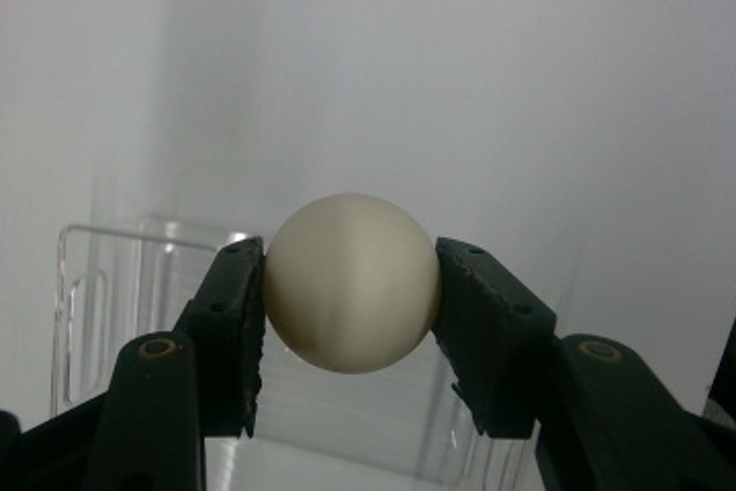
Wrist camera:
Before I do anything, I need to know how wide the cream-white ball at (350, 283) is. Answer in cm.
3.4
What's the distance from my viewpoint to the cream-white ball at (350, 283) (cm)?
8.0
